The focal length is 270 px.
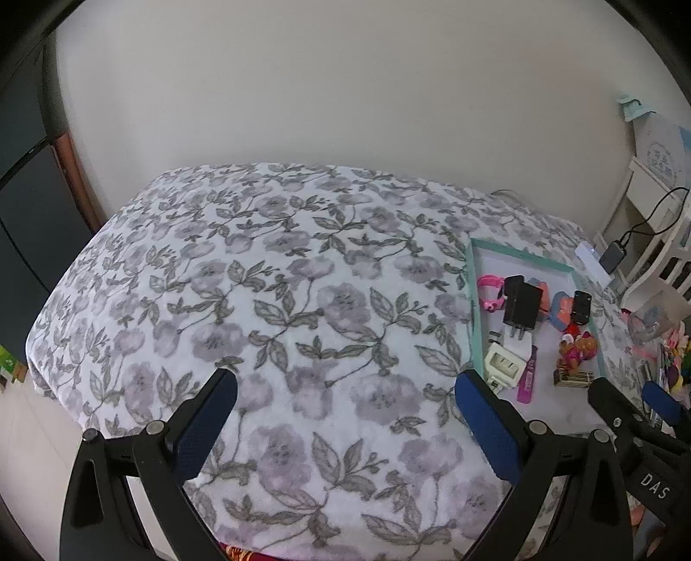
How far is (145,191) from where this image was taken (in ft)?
1.886

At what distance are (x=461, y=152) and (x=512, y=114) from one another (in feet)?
0.546

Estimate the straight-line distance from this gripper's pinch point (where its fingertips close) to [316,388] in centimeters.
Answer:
15.6

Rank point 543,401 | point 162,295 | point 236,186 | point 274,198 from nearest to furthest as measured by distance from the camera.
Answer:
1. point 543,401
2. point 162,295
3. point 274,198
4. point 236,186

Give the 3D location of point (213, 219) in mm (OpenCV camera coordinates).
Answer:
(-256, -152, 460)

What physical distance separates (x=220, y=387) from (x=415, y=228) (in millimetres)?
409

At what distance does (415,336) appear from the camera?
310 mm

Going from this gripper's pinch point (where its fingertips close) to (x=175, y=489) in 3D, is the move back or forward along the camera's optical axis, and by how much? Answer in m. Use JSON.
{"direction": "back", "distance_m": 0.089}

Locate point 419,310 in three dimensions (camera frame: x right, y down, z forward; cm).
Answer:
(9.7, 1.7, 33.3)

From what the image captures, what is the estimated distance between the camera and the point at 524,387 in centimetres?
24.9

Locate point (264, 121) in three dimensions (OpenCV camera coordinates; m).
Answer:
(-0.203, -0.445, 0.547)

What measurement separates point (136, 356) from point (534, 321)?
1.696ft

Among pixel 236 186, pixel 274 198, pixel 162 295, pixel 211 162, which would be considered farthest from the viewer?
pixel 211 162

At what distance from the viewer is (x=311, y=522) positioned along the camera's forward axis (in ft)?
0.595

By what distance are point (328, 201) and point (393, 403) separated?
1.247ft

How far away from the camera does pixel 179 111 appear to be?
53.1 cm

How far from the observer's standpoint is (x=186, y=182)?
0.576 m

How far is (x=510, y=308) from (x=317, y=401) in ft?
0.795

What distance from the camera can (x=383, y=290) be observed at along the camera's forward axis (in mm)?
354

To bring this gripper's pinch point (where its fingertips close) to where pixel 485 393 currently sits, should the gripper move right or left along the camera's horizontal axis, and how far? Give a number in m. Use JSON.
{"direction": "right", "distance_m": 0.056}

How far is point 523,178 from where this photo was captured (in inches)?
19.55

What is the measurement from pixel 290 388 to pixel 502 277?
0.324 m

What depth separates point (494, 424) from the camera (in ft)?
0.246

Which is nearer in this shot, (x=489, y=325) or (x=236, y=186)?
(x=489, y=325)

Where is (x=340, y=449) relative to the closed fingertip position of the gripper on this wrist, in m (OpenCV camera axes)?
(-0.003, 0.115, 0.100)

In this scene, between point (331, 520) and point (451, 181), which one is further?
point (451, 181)

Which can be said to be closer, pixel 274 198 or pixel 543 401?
pixel 543 401
